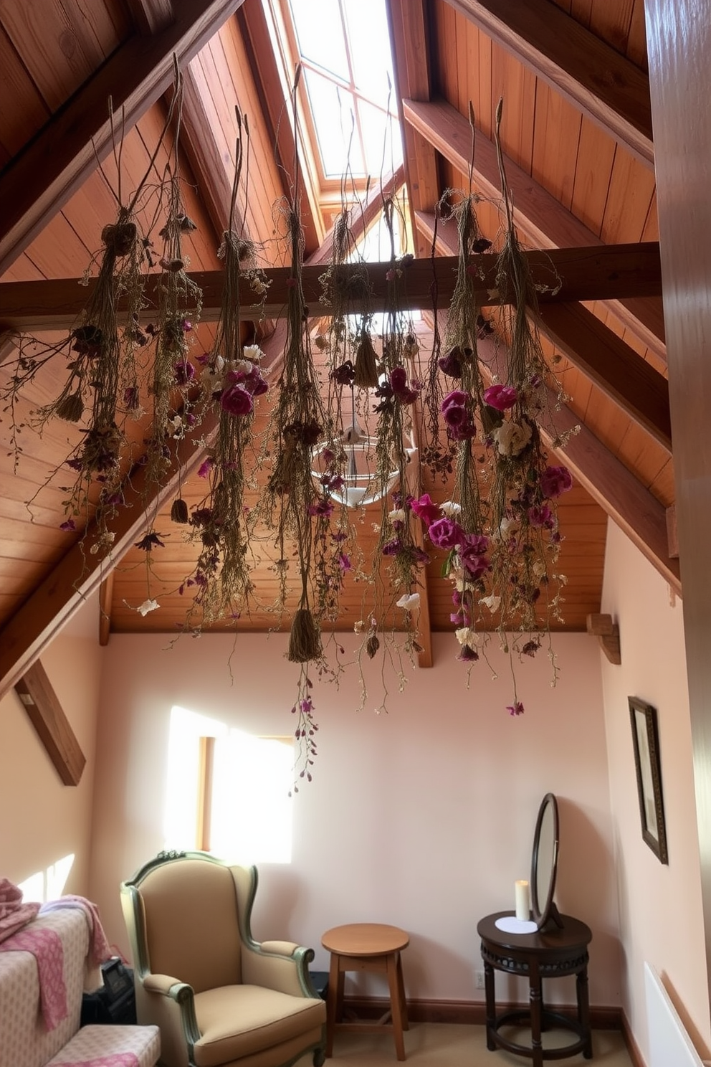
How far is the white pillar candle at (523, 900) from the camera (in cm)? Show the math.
Edge pixels: (522, 879), (523, 921)
Real size ~ 22.3 cm
Apparent size = sqrt((523 - 522)**2 + (921 - 879)**2) = 42 px
Focal length ~ 770 px
Depth = focal length * real size / apparent size = 770 * 22.3 / 42 = 408.8 cm
